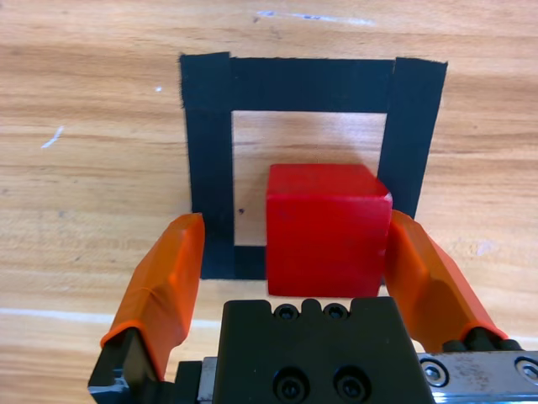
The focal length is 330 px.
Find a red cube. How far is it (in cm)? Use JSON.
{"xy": [329, 210], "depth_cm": 10.5}
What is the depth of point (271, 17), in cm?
12.1
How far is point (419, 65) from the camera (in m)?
0.125
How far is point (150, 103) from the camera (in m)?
0.135
